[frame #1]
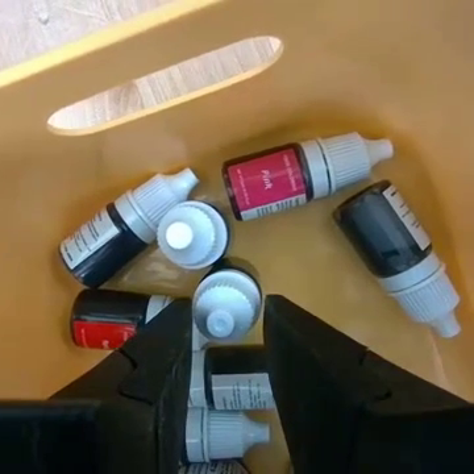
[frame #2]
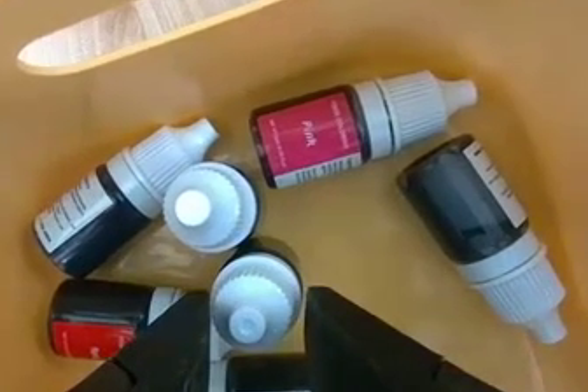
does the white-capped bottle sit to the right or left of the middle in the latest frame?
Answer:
Left
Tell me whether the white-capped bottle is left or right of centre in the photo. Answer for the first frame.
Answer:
Left
